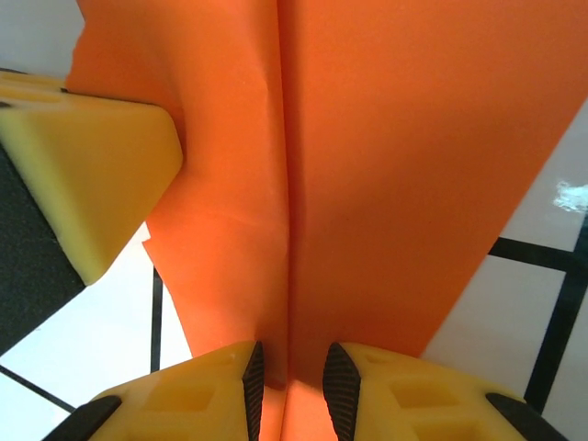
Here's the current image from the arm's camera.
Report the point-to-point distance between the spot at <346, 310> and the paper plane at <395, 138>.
approx. 4.1 centimeters
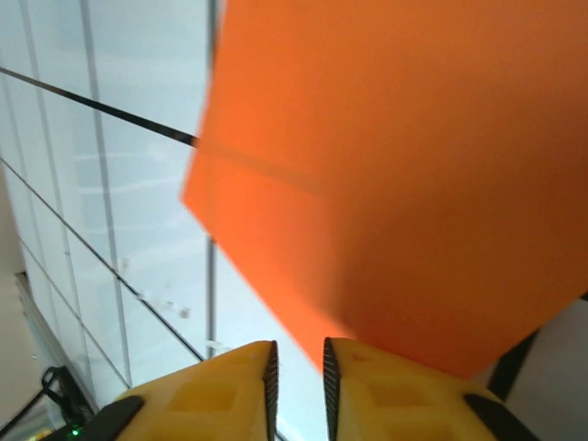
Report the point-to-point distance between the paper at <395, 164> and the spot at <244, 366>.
approx. 5.3 centimeters
